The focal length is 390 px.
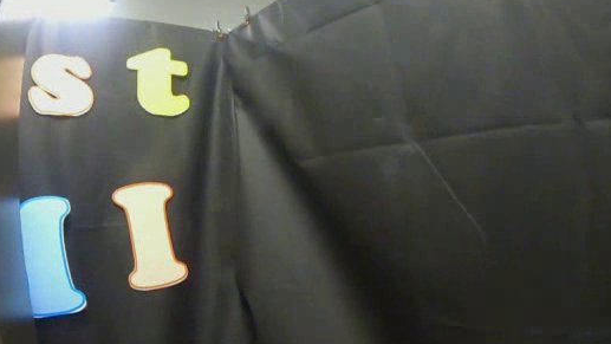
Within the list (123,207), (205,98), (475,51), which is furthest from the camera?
(205,98)

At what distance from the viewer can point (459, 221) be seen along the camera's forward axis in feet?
2.028

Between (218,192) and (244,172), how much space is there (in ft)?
0.333

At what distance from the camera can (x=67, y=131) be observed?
2.648 ft

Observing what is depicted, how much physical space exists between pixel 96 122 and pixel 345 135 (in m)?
0.633

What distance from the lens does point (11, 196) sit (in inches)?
16.56

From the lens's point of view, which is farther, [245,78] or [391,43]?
[245,78]

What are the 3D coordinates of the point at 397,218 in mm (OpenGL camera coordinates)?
(181, -95, -711)

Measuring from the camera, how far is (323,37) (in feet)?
2.934

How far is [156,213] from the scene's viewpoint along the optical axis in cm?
91.7

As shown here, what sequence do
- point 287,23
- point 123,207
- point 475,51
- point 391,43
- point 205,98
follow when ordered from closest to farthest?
point 475,51 < point 391,43 < point 123,207 < point 287,23 < point 205,98

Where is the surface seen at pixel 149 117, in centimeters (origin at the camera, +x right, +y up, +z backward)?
(-42.9, 18.6, -98.8)

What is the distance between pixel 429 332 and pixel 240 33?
3.614 feet

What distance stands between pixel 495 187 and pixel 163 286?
2.663ft

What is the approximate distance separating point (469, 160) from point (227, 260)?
718 millimetres

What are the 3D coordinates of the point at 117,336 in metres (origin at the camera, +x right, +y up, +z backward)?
(-0.445, -0.448, -0.742)

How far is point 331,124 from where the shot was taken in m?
0.854

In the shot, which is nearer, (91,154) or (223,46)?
(91,154)

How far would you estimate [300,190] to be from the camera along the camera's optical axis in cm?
92.0

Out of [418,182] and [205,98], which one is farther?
[205,98]

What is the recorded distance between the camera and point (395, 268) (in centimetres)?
70.5

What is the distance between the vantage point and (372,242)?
0.750 m

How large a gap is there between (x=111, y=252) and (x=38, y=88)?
534mm
